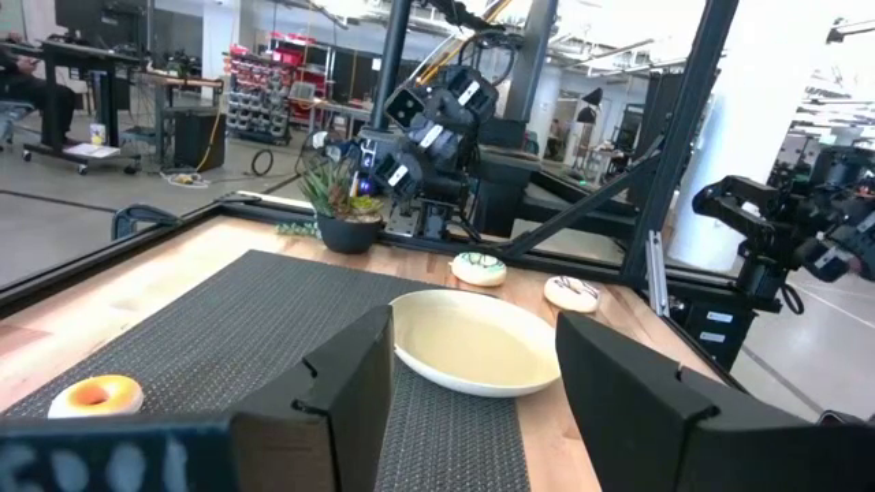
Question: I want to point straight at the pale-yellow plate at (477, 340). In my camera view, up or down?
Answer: down

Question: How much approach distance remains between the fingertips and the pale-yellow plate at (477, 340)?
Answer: 29 cm

